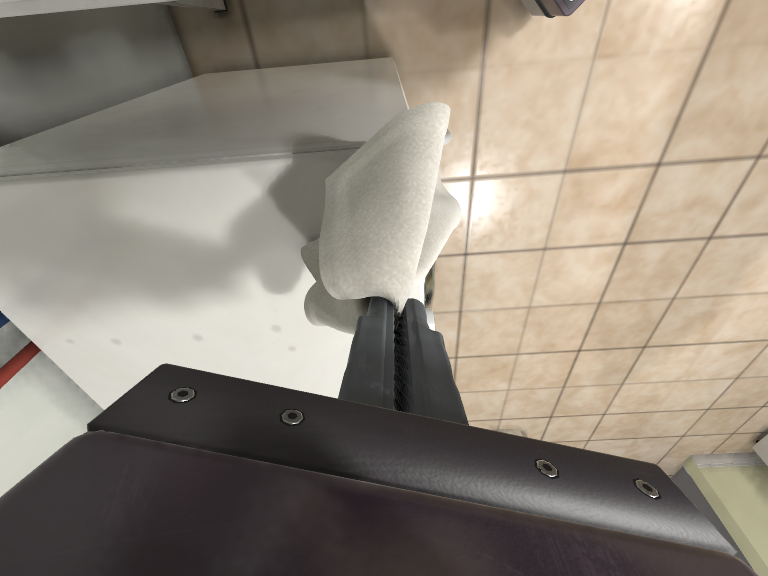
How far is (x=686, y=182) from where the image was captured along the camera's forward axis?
123.1 cm

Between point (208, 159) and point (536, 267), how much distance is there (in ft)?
4.539

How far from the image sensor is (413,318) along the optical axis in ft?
0.508

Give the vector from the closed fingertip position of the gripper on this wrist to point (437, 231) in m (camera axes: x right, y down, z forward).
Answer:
(0.034, -0.056, 0.066)

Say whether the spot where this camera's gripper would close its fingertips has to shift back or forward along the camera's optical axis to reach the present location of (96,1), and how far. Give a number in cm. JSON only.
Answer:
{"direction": "forward", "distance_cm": 6.2}

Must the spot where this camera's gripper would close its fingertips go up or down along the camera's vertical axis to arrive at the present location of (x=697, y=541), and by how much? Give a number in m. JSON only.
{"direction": "down", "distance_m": 0.028}

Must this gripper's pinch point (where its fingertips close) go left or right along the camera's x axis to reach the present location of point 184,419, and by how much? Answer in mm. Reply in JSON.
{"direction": "left", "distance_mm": 40}

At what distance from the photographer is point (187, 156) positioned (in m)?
0.360

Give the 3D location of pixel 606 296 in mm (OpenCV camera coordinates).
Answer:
(1012, 39, 1565)

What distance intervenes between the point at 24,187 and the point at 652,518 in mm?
513

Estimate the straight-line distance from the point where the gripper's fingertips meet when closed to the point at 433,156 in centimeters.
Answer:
9.2

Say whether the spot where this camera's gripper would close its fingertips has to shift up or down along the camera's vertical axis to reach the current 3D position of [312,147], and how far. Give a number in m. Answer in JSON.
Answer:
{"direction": "up", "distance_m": 0.159}

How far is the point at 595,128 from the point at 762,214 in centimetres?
82.2

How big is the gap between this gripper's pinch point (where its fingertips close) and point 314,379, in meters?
0.397

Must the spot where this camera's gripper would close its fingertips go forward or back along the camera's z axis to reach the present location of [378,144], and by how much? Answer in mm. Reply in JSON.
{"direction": "forward", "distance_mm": 23}

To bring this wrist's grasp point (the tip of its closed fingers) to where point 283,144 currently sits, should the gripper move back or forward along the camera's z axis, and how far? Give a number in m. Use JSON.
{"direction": "forward", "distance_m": 0.184}

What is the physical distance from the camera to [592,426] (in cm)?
227.7

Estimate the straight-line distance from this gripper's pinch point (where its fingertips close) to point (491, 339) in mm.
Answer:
1660

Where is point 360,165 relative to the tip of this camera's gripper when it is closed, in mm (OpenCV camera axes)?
(-20, -91, 28)

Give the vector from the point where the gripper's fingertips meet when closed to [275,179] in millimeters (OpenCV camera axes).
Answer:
(-113, -122, 155)
